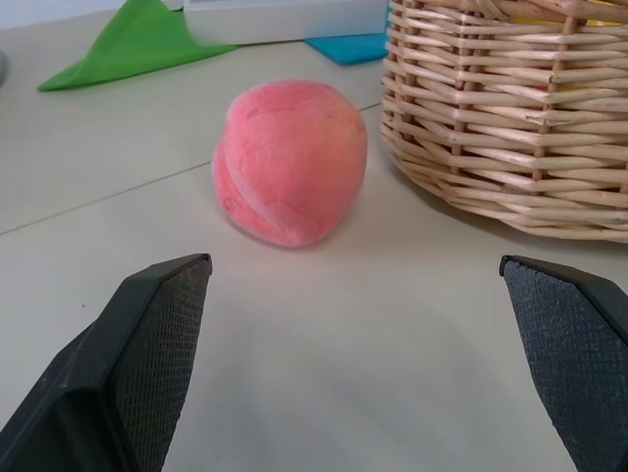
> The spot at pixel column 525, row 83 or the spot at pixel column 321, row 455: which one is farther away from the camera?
Of the spot at pixel column 525, row 83 and the spot at pixel column 321, row 455, the more distant from the viewpoint is the spot at pixel column 525, row 83.
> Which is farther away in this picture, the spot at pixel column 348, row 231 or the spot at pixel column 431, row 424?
As for the spot at pixel column 348, row 231 and the spot at pixel column 431, row 424, the farther away is the spot at pixel column 348, row 231.
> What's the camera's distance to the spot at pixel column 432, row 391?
The distance from the camera to the spot at pixel column 432, row 391 is 0.145 metres.
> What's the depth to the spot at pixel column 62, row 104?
The z-distance from the camera to the spot at pixel column 62, row 104 is 0.339 metres.
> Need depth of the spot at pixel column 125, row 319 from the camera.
The depth at the spot at pixel column 125, row 319 is 0.068 metres.
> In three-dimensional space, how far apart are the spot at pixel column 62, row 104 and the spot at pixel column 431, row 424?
A straight line from the spot at pixel column 62, row 104 to the spot at pixel column 431, row 424 would be 0.347 metres long.
